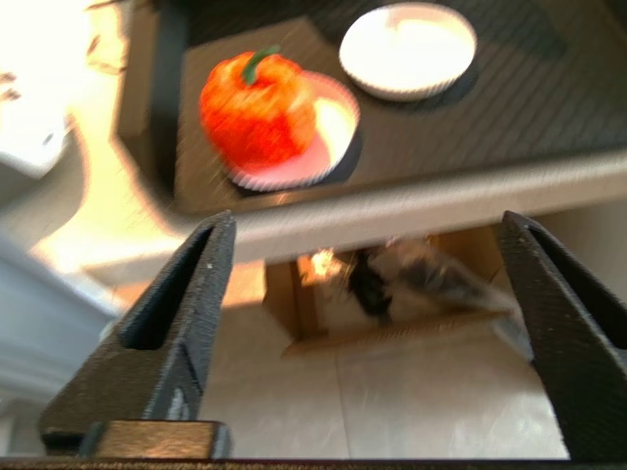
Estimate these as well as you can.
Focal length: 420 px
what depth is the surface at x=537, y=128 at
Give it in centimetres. Roughly 29.9 centimetres from the viewpoint.
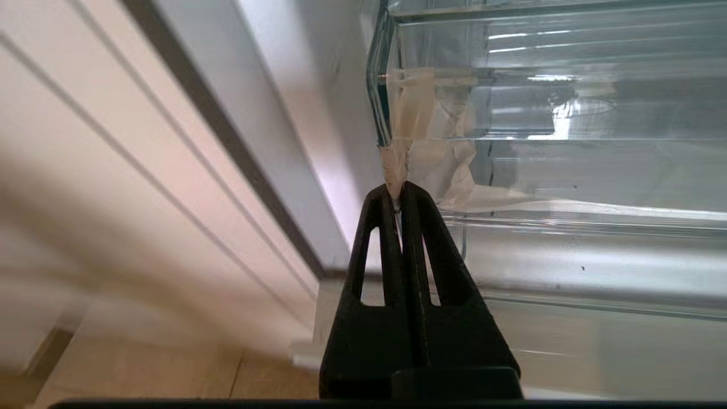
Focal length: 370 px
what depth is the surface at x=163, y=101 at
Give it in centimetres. Roughly 16.6 centimetres from the viewpoint.
